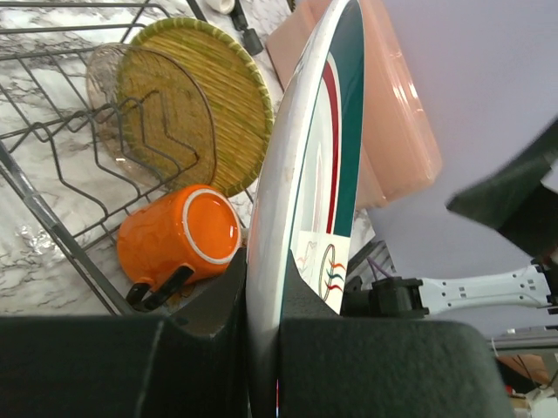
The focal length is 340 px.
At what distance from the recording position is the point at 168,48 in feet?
1.049

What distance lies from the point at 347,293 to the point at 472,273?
373mm

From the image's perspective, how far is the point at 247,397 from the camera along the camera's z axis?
0.258 ft

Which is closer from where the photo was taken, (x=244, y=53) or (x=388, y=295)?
(x=244, y=53)

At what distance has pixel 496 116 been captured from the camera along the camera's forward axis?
2.346 ft

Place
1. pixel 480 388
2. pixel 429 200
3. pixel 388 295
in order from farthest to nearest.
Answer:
pixel 429 200 → pixel 388 295 → pixel 480 388

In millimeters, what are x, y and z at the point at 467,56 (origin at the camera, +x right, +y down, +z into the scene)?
(398, -336, 721)

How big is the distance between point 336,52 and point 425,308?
48.4cm

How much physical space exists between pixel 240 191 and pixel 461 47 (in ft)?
2.151

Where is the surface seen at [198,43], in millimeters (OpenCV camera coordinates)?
(-75, -154, 307)

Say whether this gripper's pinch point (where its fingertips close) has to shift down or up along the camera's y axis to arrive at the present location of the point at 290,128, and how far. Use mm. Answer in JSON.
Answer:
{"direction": "up", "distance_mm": 40}

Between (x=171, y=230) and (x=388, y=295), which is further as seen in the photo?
(x=388, y=295)

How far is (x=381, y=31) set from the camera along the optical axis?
0.612 metres

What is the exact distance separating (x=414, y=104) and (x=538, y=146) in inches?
17.74

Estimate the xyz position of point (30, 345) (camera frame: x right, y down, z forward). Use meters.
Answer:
(-0.024, 0.013, 0.033)

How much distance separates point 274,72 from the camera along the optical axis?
2.313 ft

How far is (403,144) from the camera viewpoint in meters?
0.618

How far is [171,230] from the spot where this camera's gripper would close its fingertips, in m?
0.154

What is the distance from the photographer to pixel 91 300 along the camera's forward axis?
0.309 meters

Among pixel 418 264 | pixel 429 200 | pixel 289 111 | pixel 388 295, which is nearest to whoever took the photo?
pixel 289 111

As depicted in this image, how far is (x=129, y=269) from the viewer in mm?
313

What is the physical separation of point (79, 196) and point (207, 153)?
0.425ft

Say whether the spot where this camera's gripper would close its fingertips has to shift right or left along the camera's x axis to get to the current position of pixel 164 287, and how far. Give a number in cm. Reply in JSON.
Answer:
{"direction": "left", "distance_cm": 8.9}

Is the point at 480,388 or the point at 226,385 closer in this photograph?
the point at 480,388

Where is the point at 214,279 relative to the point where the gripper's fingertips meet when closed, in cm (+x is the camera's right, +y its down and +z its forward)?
(-5.4, 4.1, 16.1)

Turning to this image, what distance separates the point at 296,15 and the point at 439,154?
16.45 inches

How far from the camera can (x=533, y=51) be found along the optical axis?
66.3 centimetres
